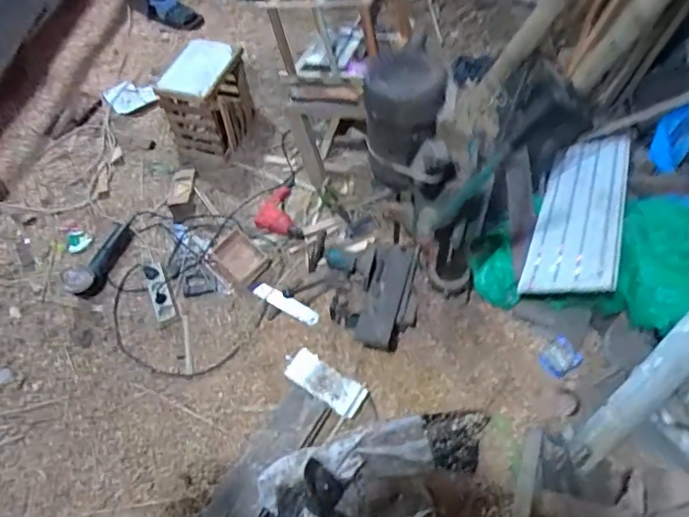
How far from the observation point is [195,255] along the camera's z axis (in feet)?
5.260

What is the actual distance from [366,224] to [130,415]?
0.845m

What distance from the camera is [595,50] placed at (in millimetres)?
1670

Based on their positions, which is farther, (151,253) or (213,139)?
(213,139)

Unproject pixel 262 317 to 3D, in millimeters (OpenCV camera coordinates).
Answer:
(-235, 169, 1473)

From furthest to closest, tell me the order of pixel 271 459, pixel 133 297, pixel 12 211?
pixel 12 211
pixel 133 297
pixel 271 459

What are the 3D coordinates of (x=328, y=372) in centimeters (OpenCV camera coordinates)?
(-4.1, 28.8, 129.6)

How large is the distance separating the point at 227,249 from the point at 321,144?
22.00 inches

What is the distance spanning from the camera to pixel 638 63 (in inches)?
68.50

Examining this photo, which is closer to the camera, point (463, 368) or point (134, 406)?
point (463, 368)

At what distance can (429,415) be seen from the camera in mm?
1167

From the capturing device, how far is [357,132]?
1828mm

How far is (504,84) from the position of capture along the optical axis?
6.059ft

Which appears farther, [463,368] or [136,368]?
[136,368]

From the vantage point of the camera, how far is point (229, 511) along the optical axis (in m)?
1.144

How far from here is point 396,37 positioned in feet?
5.523

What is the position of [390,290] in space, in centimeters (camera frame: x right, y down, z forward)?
(10.9, 7.7, 122.2)

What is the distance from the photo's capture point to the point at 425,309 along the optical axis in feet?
4.114

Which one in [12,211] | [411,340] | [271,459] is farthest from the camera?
[12,211]

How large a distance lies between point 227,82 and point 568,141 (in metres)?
1.200

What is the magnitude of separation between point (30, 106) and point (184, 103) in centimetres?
71.0

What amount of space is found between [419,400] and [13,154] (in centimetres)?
165.4

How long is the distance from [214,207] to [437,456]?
1.025 m
